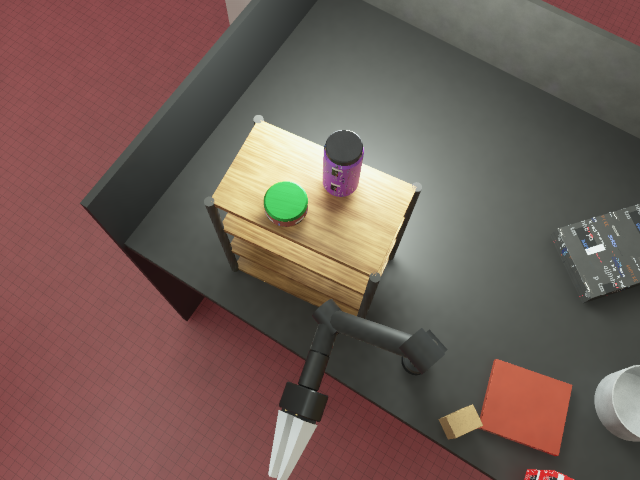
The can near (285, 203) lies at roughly 1.1 metres from the camera.
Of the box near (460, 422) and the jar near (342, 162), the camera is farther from the box.
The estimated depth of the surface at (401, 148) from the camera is 1.7 metres.
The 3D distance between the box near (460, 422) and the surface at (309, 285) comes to 0.5 metres.
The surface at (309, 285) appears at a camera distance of 1.4 metres.
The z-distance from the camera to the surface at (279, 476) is 1.1 metres.
